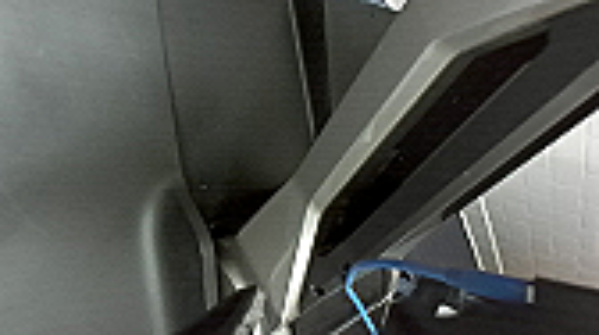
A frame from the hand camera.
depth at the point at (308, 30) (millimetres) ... 389
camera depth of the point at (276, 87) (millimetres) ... 380
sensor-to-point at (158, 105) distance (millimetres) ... 264
